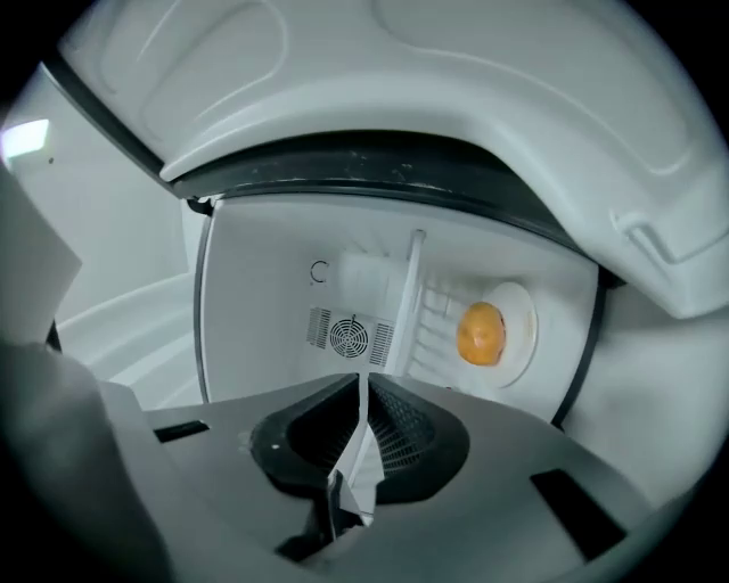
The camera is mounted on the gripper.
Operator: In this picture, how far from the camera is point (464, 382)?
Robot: 31.9 centimeters
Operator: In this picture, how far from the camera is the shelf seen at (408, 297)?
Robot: 16.5 centimeters
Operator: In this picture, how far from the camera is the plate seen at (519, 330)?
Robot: 22.7 centimeters
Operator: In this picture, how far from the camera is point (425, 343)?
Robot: 34.4 centimeters
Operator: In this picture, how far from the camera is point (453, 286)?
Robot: 32.6 centimeters
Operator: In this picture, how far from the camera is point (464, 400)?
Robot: 6.5 centimeters
